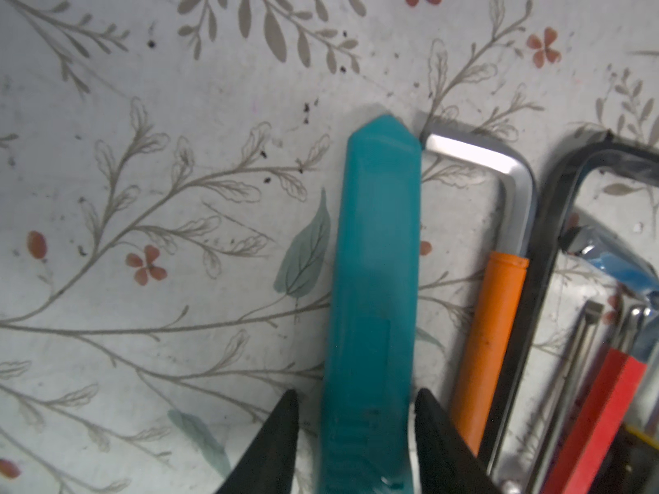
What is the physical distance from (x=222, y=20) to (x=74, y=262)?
85 mm

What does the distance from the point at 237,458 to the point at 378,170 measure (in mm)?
105

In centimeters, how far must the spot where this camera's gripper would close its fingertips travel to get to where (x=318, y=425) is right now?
1.6

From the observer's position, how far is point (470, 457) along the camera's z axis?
0.206 ft

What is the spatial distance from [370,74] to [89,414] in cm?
14.1

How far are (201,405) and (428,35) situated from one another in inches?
5.48

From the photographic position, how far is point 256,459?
68 millimetres

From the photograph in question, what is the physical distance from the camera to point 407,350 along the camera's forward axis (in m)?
0.085

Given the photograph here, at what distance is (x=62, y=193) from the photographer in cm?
9.5

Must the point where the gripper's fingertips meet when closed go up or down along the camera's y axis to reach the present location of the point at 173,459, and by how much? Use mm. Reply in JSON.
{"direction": "down", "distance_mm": 18}

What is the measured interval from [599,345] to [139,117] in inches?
6.95

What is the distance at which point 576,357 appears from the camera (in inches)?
3.64

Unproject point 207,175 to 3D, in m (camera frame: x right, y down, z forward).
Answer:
(-0.038, -0.021, 0.094)

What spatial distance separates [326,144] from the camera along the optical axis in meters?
0.092

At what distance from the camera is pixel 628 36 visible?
8.5cm

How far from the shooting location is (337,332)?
8.5cm

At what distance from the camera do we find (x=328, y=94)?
0.090 meters

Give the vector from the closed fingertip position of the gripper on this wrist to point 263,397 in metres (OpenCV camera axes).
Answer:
(-0.031, -0.002, 0.006)

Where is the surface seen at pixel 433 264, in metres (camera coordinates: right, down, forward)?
(0.037, 0.006, 0.094)

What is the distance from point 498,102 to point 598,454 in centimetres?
12.1

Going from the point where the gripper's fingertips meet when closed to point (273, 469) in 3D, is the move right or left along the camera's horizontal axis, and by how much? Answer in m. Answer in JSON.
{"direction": "left", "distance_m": 0.022}

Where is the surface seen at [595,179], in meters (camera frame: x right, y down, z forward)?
(0.096, -0.023, 0.090)
